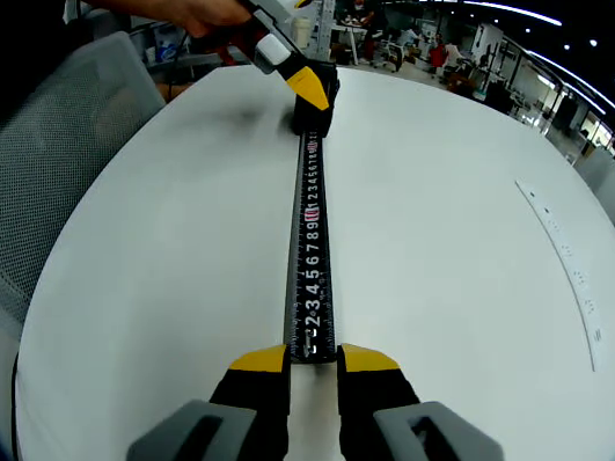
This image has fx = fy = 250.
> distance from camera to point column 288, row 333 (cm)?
About 13.1cm
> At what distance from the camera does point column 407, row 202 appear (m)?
About 0.213m
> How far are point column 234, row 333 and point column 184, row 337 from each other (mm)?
About 32mm
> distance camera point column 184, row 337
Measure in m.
About 0.124m
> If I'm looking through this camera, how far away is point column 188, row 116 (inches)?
About 12.3in
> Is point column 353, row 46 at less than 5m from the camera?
Yes
